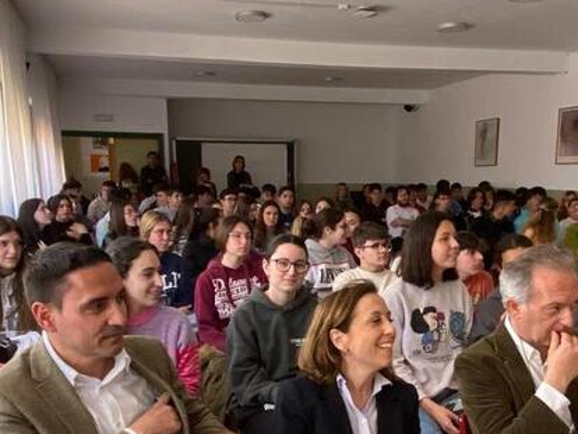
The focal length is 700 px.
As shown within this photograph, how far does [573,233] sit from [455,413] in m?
5.03

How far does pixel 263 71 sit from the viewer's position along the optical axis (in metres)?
11.0

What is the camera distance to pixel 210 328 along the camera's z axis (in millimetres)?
3466

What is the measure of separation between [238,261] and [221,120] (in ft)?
34.7

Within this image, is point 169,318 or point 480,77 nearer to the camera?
point 169,318

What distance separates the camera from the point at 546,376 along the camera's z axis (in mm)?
1782

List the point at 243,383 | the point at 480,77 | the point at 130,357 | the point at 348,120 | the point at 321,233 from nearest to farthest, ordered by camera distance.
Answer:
the point at 130,357 < the point at 243,383 < the point at 321,233 < the point at 480,77 < the point at 348,120

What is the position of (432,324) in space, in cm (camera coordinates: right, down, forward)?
(62, 47, 296)

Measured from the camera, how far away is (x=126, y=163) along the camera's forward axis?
13067 millimetres

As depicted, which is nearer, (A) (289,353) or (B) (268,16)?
(A) (289,353)

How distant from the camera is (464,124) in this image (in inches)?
468

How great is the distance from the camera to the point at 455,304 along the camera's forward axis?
10.0ft

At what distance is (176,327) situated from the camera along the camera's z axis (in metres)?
2.69

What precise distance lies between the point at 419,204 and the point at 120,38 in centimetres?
489

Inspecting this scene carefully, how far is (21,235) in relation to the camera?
11.2 ft

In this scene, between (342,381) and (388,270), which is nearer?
(342,381)

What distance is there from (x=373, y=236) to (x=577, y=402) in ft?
5.36

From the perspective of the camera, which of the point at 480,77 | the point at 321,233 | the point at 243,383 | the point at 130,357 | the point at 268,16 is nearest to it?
the point at 130,357

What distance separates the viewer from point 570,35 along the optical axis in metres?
8.28

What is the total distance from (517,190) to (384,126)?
5.22 meters

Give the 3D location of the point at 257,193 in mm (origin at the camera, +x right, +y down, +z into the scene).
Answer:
(-445, -300, 10220)

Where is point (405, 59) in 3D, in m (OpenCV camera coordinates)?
(1.46, -1.91, 9.07)

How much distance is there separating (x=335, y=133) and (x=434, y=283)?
1148 cm
